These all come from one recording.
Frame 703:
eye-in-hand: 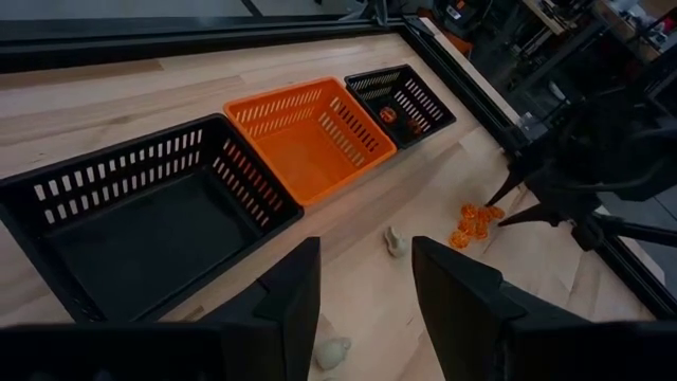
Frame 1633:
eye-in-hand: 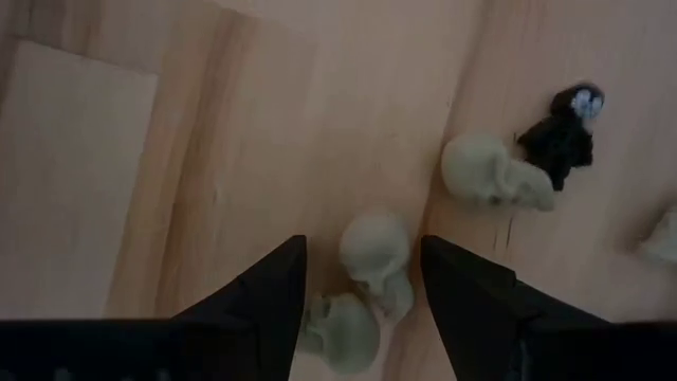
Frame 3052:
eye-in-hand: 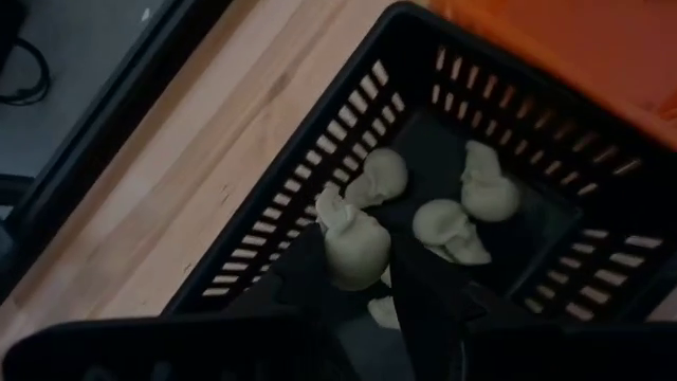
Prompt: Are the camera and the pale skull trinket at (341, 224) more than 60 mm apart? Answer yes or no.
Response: yes

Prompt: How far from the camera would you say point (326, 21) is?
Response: 188 mm

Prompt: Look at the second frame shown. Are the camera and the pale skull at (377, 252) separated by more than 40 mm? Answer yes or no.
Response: yes

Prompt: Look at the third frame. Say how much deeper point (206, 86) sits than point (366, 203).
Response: 55 mm

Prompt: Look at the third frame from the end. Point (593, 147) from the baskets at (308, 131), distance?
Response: 301 mm

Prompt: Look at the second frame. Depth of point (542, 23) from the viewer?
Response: 115 mm

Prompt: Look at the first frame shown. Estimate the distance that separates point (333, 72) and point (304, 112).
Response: 142 mm

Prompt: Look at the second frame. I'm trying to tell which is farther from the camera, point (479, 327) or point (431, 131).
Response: point (431, 131)

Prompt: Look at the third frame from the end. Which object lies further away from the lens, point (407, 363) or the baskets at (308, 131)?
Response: the baskets at (308, 131)

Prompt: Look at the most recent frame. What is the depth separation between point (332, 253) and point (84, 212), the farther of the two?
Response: 136 mm

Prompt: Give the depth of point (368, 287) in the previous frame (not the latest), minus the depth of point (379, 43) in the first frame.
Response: -520 mm

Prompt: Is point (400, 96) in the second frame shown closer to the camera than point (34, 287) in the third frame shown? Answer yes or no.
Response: yes

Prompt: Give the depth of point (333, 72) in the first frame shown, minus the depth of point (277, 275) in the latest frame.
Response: 424 mm

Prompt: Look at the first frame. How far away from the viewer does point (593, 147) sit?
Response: 340 mm

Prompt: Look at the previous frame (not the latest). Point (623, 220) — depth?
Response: 120 mm

